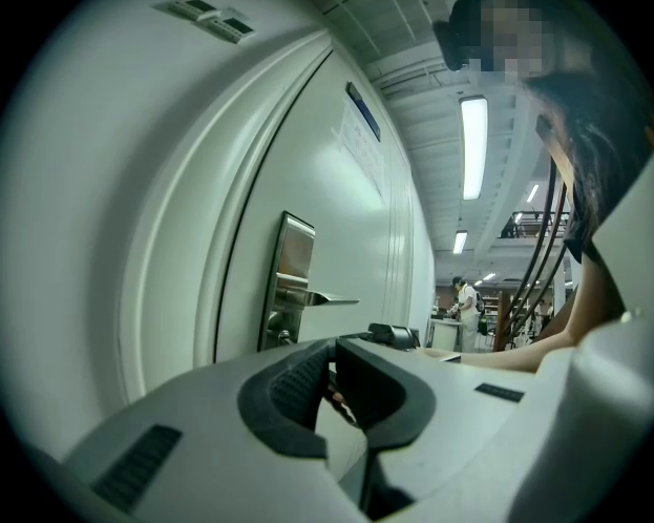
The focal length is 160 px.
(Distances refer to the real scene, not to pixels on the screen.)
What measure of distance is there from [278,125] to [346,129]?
27.9 cm

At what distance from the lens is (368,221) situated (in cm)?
49.5

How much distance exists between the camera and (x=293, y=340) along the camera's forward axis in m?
0.246

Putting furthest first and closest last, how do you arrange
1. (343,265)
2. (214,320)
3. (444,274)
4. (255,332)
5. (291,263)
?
(444,274)
(343,265)
(291,263)
(255,332)
(214,320)

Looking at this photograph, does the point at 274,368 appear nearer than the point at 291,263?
Yes

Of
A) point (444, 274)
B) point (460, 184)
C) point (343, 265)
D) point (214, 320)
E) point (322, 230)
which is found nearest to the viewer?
point (214, 320)

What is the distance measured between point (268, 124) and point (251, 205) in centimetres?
15.3

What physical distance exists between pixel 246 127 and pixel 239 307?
254mm

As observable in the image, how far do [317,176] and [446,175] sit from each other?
209.8cm

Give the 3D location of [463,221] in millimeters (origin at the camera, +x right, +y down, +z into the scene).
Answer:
(2423, -732, 2250)

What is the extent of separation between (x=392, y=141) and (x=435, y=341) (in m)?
3.091

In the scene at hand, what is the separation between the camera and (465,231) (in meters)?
2.060

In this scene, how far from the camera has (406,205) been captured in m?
0.939

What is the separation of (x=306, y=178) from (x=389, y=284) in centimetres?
55.1

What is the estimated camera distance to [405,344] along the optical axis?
0.179 m

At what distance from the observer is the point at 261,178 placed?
21.6 cm

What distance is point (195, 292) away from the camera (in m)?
0.147

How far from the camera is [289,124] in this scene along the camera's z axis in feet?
0.810

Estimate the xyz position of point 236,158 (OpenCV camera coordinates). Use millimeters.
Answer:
(-121, -139, 175)

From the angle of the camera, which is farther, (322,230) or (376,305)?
(376,305)

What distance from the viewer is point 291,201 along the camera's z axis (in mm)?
260

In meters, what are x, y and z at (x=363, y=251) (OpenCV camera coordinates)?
(0.109, -0.030, 0.464)

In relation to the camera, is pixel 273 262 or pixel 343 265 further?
pixel 343 265
